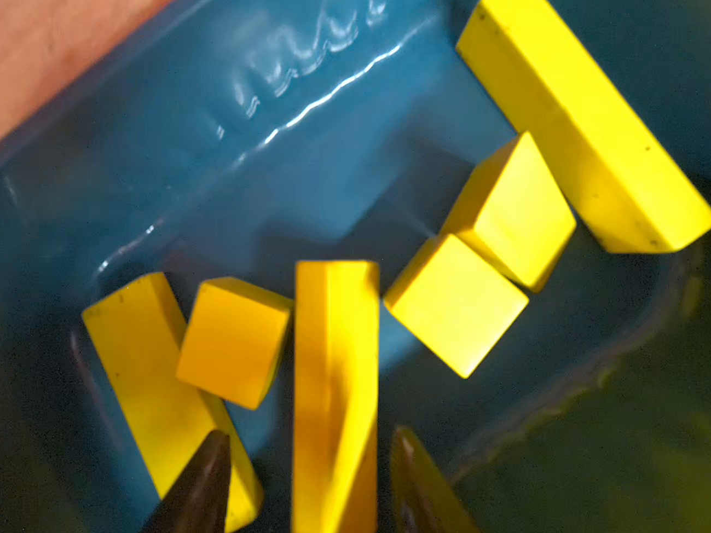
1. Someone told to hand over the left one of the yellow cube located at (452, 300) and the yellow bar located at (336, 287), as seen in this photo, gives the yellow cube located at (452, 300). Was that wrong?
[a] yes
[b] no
[a] yes
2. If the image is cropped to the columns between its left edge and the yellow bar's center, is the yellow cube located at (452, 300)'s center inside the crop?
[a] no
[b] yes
[a] no
